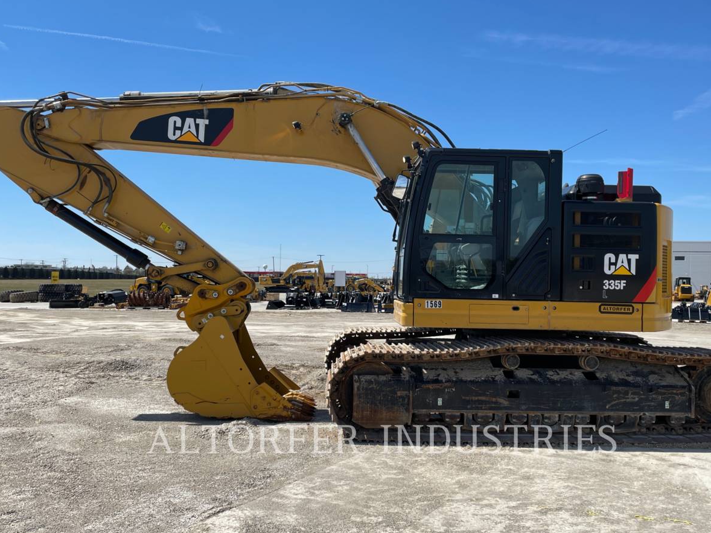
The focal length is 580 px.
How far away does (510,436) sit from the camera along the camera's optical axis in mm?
6380

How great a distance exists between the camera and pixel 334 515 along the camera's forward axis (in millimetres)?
4276

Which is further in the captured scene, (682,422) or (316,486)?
(682,422)

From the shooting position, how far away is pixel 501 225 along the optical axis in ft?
21.6

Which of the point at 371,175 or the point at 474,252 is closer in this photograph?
the point at 474,252

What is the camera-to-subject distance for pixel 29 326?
2071 cm

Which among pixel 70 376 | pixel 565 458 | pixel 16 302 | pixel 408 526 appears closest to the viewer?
pixel 408 526

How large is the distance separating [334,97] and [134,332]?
13.0 m

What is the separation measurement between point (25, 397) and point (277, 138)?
509 cm

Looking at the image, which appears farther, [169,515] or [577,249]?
[577,249]

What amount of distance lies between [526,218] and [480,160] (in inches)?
33.5

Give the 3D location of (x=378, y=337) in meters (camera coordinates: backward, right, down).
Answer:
(-7.93, 0.31, 0.97)

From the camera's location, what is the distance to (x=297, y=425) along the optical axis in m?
6.87

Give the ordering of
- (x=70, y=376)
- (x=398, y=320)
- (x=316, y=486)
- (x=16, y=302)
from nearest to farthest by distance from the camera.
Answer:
(x=316, y=486), (x=398, y=320), (x=70, y=376), (x=16, y=302)

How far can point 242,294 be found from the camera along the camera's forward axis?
24.7 ft

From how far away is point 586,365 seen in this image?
21.3 feet

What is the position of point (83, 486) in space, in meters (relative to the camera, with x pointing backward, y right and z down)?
(-4.78, -2.22, 1.80)

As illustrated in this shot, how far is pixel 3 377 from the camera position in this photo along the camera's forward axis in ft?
31.8

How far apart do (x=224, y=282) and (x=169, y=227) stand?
103cm

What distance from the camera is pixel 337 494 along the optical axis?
4690 mm

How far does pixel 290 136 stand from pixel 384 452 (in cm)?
427

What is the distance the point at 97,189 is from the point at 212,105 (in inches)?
73.2

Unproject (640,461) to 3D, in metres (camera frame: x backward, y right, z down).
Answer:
(-5.72, 2.82, 1.93)
